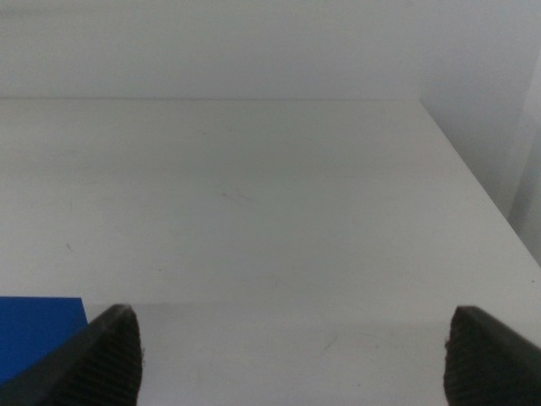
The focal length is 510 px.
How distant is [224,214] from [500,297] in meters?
0.213

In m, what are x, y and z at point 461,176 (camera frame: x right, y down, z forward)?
(0.181, -0.025, 0.484)

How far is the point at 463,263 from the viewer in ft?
1.228

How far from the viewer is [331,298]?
339 millimetres

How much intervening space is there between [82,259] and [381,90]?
421 millimetres

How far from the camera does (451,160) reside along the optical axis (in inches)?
20.14

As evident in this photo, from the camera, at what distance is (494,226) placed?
415mm

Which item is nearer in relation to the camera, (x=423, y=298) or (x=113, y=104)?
(x=423, y=298)

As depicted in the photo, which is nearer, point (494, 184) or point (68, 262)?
point (68, 262)

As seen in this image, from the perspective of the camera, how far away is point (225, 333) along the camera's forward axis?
311mm

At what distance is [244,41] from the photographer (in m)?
0.591

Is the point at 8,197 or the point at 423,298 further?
the point at 8,197

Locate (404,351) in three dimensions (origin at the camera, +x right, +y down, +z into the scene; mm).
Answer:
(79, 88, 303)

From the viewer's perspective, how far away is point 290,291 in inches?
13.58

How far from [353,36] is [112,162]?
0.310 metres

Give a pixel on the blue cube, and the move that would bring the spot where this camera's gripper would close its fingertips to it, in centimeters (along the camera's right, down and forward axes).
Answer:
[5,340], offset (-13.1, 3.3, 12.2)

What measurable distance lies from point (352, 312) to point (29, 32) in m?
0.482

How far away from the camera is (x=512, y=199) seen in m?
0.689
